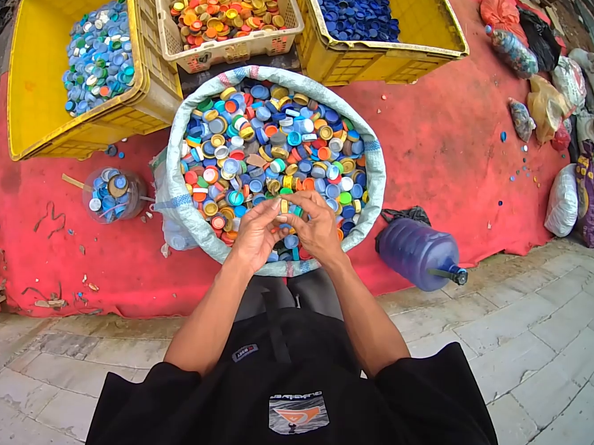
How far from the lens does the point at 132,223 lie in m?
1.176

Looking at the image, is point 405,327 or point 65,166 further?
point 65,166

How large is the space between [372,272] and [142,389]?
3.922 ft

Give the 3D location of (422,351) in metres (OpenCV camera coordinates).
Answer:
(0.434, 0.415, 0.760)

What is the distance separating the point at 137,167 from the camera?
42.99 inches

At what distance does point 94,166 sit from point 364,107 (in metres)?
1.376

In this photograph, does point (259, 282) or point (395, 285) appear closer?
point (259, 282)

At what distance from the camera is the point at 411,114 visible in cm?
124.3

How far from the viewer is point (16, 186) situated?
935 millimetres

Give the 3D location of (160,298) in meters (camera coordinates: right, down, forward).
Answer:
(-0.705, 0.404, 1.263)

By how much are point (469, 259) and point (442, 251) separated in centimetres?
69.6

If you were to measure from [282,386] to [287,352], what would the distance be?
0.123 meters

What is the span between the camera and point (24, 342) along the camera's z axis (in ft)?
2.521

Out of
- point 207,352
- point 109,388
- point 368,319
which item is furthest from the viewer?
point 368,319

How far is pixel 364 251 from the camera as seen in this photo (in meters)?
1.330

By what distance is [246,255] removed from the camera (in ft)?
1.399

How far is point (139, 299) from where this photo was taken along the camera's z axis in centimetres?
123.7

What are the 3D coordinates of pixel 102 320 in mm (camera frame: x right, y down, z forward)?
(-1042, 544, 1136)

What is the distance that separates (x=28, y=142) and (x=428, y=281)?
139.1 centimetres

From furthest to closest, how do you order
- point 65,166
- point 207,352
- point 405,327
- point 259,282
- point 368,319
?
point 65,166 > point 405,327 > point 259,282 > point 368,319 > point 207,352

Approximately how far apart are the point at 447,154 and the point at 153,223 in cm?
161.2

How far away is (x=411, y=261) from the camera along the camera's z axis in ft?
3.412

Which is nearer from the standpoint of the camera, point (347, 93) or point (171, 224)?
point (171, 224)
